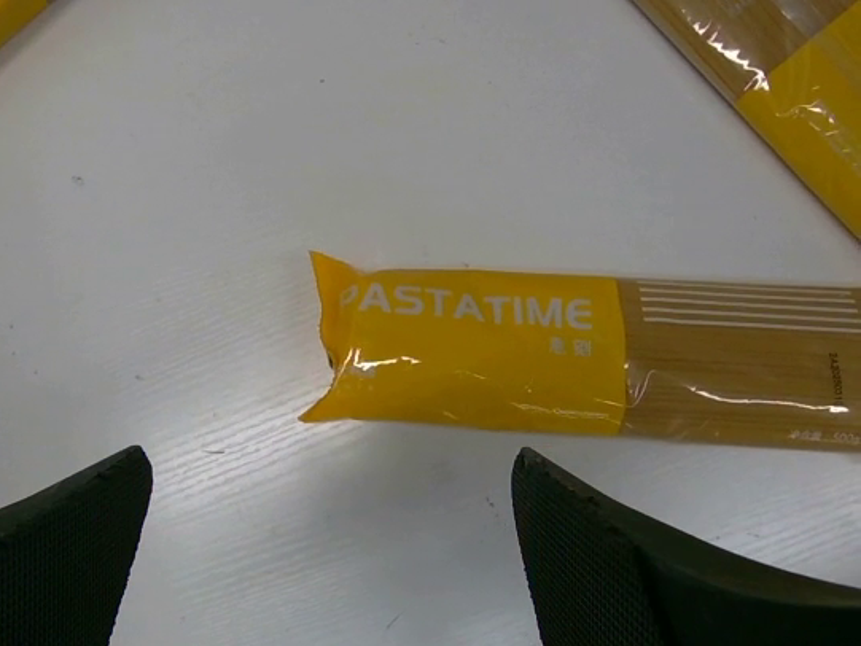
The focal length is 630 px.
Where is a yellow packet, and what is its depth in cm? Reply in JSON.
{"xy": [753, 365], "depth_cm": 29.9}
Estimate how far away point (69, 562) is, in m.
0.107
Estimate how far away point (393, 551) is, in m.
0.323
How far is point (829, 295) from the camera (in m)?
0.311
